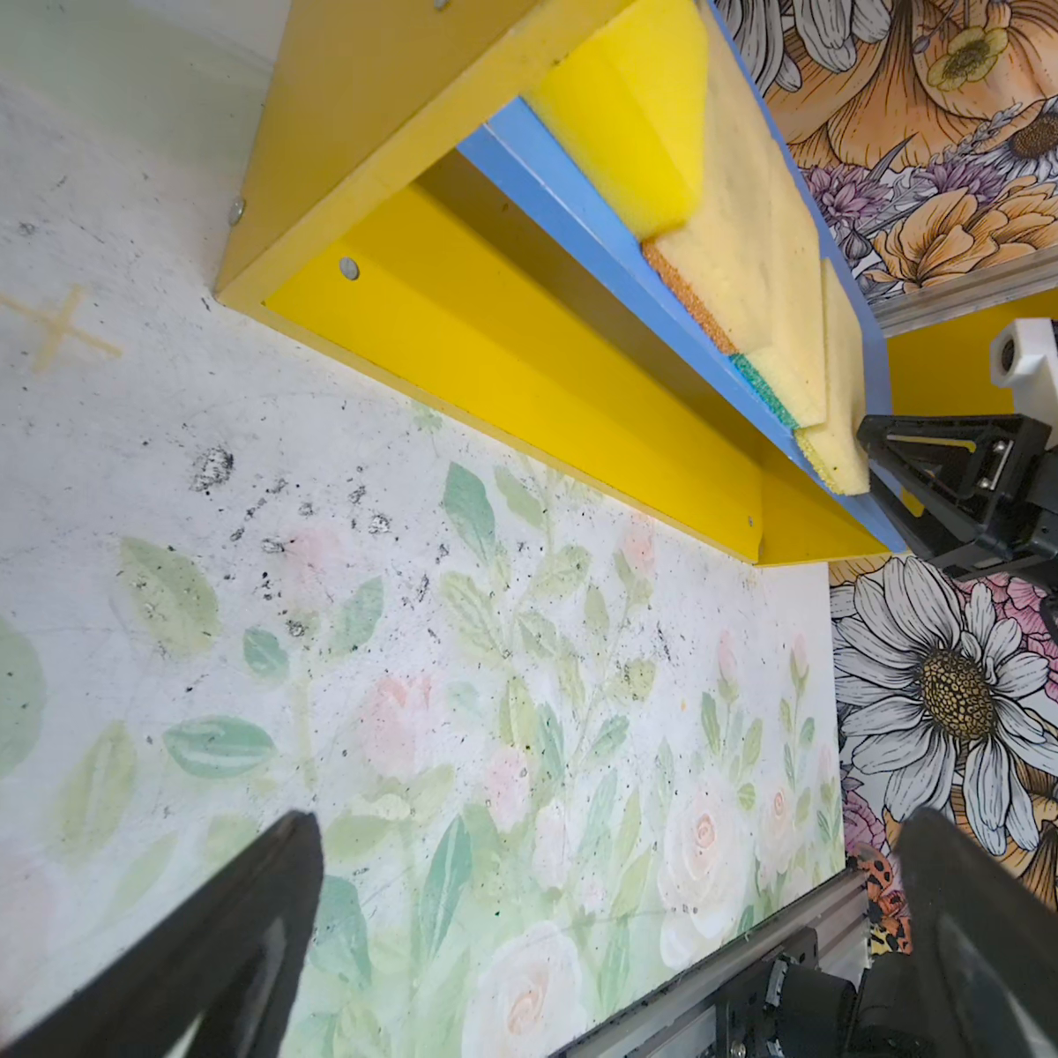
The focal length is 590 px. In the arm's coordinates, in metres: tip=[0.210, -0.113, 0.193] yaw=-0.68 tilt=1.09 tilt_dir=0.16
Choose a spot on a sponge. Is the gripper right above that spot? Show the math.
Sponge: pixel (620, 100)
Going straight down, the gripper lands at: (176, 762)
Gap right in the picture ≈ 0.027 m
Gap up in the picture ≈ 0.171 m
Picture right, in the arm's axes = (cos(yaw), sin(yaw)) = (cos(-0.68), sin(-0.68)) = (0.778, -0.629)
Picture up, in the arm's axes = (-sin(yaw), cos(yaw)) = (0.629, 0.778)
Move = gap right × picture right + gap up × picture up = 0.027 × (0.778, -0.629) + 0.171 × (0.629, 0.778) = (0.129, 0.116) m
New position = tip + move = (0.210, -0.113) + (0.129, 0.116) = (0.339, 0.003) m
Distance to move = √(0.129² + 0.116²) = 0.173 m
Lined up (within 0.02 m)? 0.173 ≥ 0.02, so no
